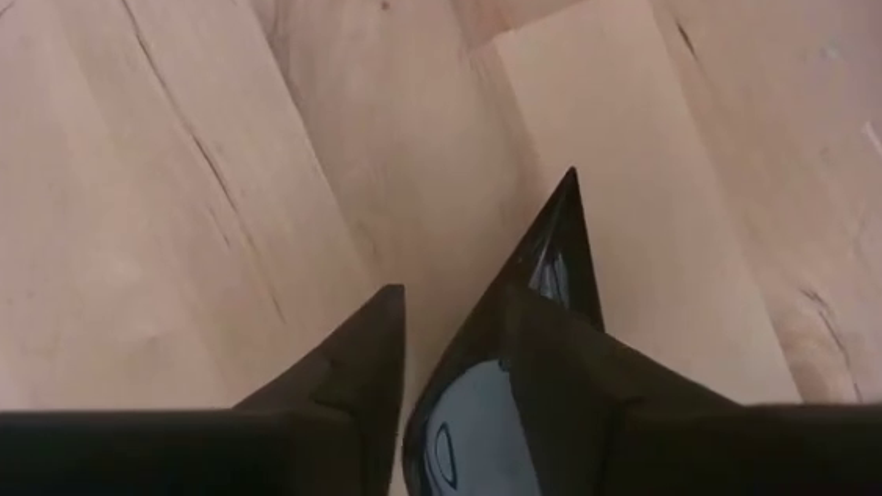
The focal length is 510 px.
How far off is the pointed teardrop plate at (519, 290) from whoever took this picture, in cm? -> About 10.0 cm
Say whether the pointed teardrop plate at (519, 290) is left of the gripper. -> No
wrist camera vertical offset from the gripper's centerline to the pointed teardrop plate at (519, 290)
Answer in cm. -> 0.7 cm up
